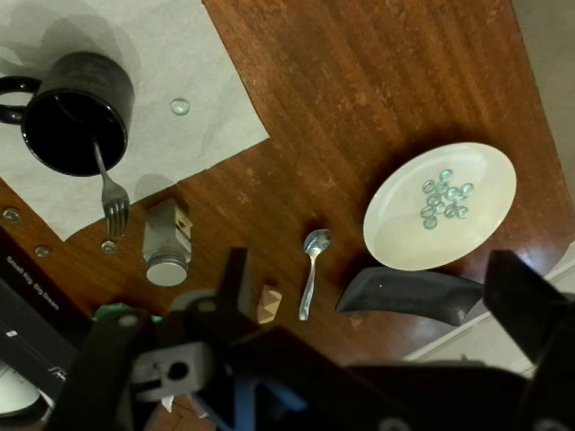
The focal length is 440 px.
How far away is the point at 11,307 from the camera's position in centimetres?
50.7

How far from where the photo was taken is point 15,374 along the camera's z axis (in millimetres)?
583

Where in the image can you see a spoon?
[312,269]

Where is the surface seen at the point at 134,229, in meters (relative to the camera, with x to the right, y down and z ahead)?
(-0.194, 0.018, 0.556)

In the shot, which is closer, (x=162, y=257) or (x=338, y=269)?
(x=162, y=257)

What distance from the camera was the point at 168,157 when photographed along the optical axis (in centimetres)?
50.2

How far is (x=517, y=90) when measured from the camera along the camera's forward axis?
0.546 meters

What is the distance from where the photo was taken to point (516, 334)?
139 mm

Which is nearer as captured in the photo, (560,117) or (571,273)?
(560,117)

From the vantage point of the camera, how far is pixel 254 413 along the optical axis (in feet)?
0.329

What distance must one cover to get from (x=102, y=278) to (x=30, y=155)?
7.77 inches

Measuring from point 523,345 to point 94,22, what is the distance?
0.426 meters

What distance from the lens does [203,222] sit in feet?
1.875

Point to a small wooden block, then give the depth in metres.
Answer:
(268, 304), 0.667 metres

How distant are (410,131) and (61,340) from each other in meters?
0.517

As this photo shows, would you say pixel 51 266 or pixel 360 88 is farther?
pixel 51 266

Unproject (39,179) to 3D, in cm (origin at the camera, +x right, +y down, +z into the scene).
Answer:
(-27.5, -4.0, 48.4)

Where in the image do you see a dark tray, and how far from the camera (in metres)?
[405,294], 0.739 metres

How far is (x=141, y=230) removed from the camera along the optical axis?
0.558 meters

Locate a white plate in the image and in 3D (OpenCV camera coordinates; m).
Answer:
(398, 233), at (0.162, 0.026, 0.644)

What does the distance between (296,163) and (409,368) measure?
0.462 meters
